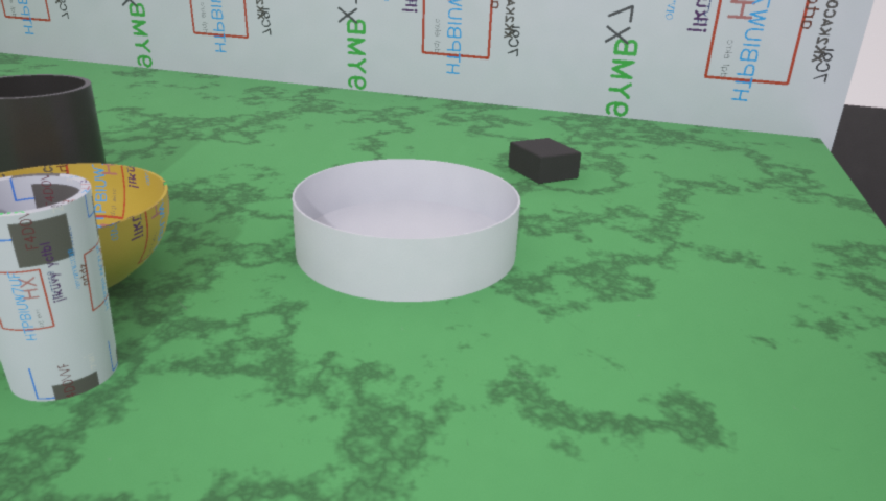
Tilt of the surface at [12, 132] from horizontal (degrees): 90
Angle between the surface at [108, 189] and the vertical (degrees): 14
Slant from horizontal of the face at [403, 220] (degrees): 0
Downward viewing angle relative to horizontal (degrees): 25
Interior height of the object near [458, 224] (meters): 0.028
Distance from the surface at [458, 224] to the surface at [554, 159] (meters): 0.125
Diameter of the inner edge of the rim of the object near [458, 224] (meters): 0.123
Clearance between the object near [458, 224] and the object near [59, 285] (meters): 0.099
